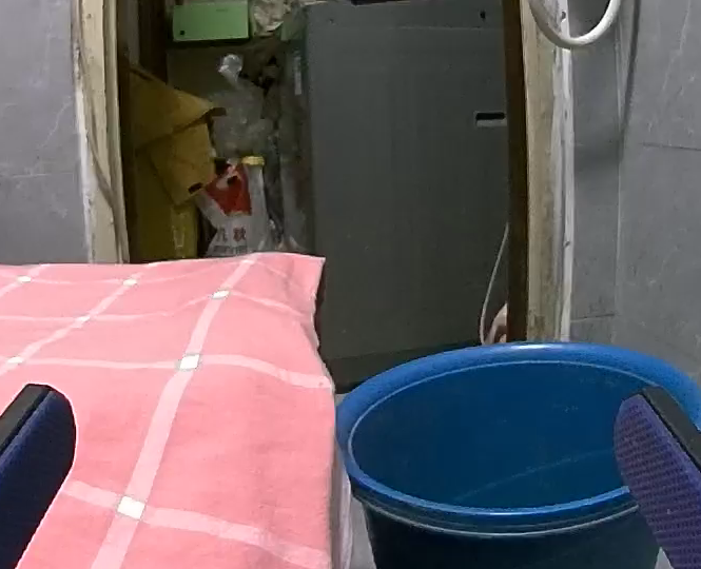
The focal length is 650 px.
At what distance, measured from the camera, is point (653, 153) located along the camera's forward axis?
90.5cm

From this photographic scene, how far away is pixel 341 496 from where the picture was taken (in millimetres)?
295

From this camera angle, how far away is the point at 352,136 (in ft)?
4.291

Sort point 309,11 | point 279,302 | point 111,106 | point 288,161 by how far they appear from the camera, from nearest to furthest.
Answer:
point 279,302 < point 111,106 < point 309,11 < point 288,161

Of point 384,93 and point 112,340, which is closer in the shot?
point 112,340

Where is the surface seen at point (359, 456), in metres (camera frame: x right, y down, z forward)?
(0.007, 0.128, 0.469)

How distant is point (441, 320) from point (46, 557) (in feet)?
4.215

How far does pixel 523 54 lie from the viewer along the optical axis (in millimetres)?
999

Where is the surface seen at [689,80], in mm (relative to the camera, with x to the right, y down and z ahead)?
(476, -270, 781)

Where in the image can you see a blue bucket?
(501, 511)

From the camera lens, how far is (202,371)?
321 millimetres

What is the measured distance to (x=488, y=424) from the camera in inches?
22.39

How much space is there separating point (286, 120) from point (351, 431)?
130.5 centimetres

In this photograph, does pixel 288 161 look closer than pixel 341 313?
No

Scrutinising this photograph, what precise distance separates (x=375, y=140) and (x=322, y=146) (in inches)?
4.50

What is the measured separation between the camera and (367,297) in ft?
4.608

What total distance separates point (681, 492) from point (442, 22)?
1.347 meters

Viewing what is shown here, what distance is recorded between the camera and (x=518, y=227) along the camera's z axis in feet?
3.698
